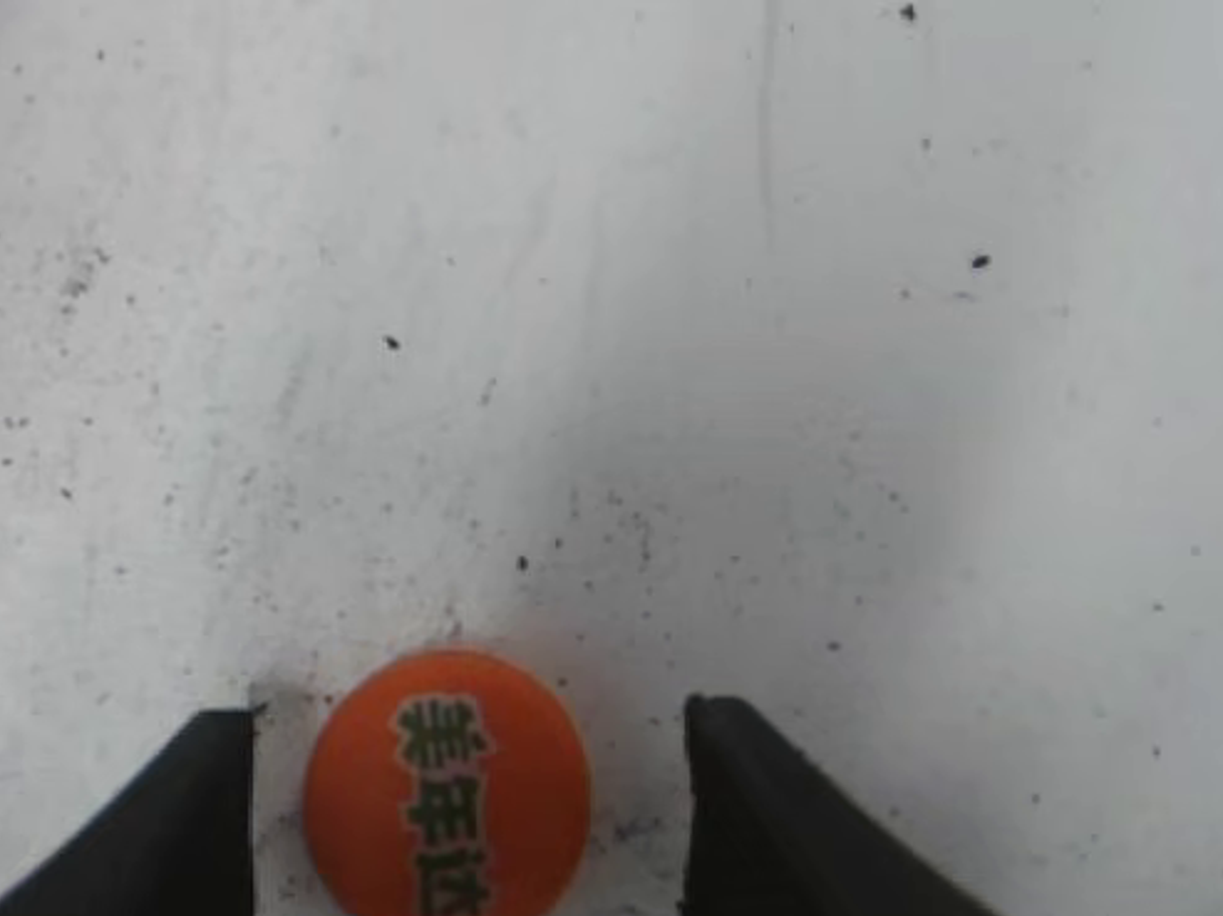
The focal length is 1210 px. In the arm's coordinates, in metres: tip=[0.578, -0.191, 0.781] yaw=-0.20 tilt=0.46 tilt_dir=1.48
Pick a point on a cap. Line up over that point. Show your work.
Cap: at (445, 798)
Where the gripper would land: (469, 804)
Gap right in the picture: about -0.002 m
Gap up in the picture: about 0.002 m
Picture right, in the arm's axes = (cos(yaw), sin(yaw)) = (cos(-0.20), sin(-0.20)) = (0.980, -0.199)
Picture up, in the arm's axes = (-sin(yaw), cos(yaw)) = (0.199, 0.980)
Move = gap right * picture right + gap up * picture up = -0.002 * (0.980, -0.199) + 0.002 * (0.199, 0.980) = (-0.002, 0.002) m
New position = tip + move = (0.578, -0.191) + (-0.002, 0.002) = (0.576, -0.189) m
Distance to move = sqrt((-0.002)^2 + 0.002^2) = 0.003 m
Lined up to begin with (within 0.02 m)? 0.003 < 0.02, so yes
